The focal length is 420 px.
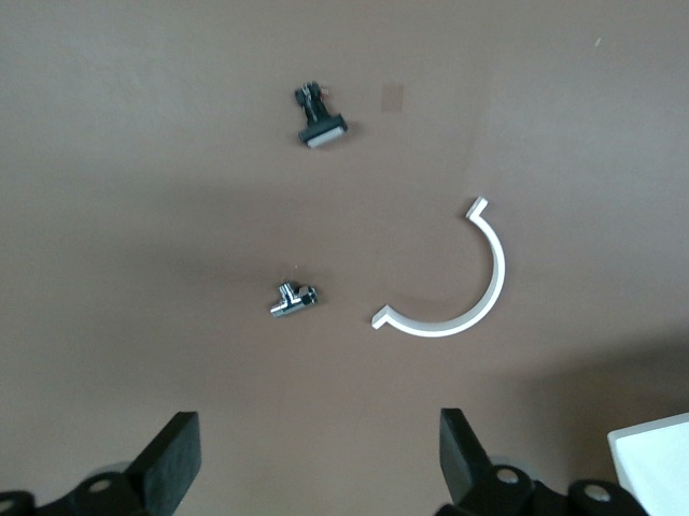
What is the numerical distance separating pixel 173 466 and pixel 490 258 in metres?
0.42

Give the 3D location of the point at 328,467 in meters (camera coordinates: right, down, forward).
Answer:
(-0.026, 0.284, 0.575)

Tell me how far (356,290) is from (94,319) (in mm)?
356

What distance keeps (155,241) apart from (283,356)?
217 millimetres

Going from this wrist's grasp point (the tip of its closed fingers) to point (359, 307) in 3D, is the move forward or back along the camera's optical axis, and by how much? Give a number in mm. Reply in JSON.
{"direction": "forward", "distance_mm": 351}

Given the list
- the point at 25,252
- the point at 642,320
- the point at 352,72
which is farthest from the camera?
the point at 25,252

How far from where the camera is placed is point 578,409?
52.0 centimetres

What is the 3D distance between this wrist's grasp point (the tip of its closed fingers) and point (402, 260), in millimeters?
345

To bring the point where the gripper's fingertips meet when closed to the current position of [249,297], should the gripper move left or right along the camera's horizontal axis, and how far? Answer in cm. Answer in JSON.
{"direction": "left", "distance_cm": 11.4}

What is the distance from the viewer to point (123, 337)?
556 millimetres

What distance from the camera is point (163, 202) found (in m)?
0.51

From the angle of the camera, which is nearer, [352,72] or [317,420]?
[352,72]

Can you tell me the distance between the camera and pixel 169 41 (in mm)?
460

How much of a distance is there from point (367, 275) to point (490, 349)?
6.98 inches

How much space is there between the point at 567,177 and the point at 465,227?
0.12 m

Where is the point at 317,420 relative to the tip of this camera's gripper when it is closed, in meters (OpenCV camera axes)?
(-0.031, 0.151, 0.395)

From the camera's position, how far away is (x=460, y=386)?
52.8 cm

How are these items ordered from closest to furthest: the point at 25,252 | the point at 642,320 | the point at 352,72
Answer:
the point at 352,72 → the point at 642,320 → the point at 25,252

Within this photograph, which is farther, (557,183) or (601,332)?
(601,332)

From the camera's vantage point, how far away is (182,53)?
0.46 metres

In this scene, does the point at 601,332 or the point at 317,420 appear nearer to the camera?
the point at 601,332

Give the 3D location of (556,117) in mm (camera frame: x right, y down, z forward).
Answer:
(222, -155, 442)

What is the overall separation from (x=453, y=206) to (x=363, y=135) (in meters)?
0.13

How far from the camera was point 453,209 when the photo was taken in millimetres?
475

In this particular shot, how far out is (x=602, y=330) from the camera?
19.40 inches

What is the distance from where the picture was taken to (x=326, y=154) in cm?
47.4

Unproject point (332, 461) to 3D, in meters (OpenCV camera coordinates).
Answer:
(-0.022, 0.275, 0.573)
